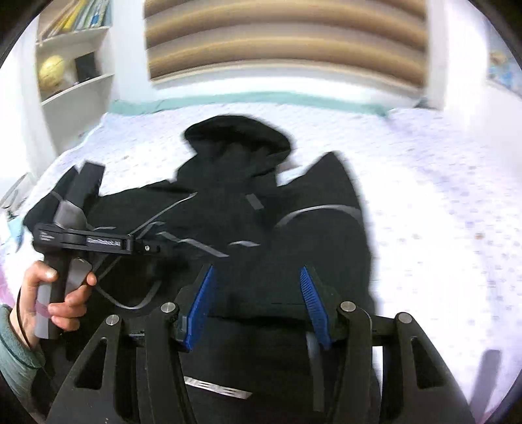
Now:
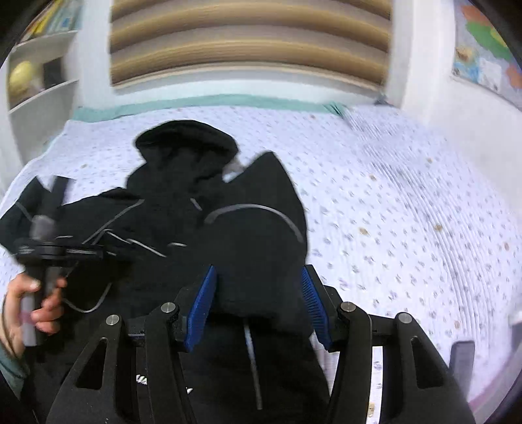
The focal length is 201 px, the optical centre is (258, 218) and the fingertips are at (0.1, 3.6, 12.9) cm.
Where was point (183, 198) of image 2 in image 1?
[239, 194]
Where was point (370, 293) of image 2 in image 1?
[420, 297]
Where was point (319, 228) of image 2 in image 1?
[375, 231]
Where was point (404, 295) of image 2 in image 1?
[449, 301]
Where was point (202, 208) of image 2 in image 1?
[264, 205]
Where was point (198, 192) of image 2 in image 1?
[255, 189]
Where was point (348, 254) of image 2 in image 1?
[403, 258]
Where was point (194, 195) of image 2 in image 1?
[252, 192]
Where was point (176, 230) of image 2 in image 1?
[234, 226]
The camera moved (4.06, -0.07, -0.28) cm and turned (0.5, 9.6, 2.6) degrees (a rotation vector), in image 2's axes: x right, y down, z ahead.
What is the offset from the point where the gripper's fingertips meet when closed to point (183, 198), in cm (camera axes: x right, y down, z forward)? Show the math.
Same point in image 1: (239, 194)
Lens distortion: too large to triangulate
Depth ≈ 33.4 cm
Right of the camera ≈ -13.3 cm
Down from the camera ≈ -3.5 cm
Offset = (right, down, depth) - fingertips = (-13.3, -3.5, 33.4) - (0.1, 3.6, 12.9) = (-13.4, -7.1, 20.5) cm
Between the fingers? no
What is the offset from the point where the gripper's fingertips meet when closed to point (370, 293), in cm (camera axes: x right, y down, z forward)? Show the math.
Same point in image 1: (420, 297)
Lens distortion: too large to triangulate
Depth ≈ 23.2 cm
Right of the camera ≈ 15.3 cm
Down from the camera ≈ 10.2 cm
Offset = (right, down, depth) - fingertips = (15.3, 10.2, 23.2) - (0.1, 3.6, 12.9) = (15.2, 6.6, 10.3) cm
Between the fingers? no
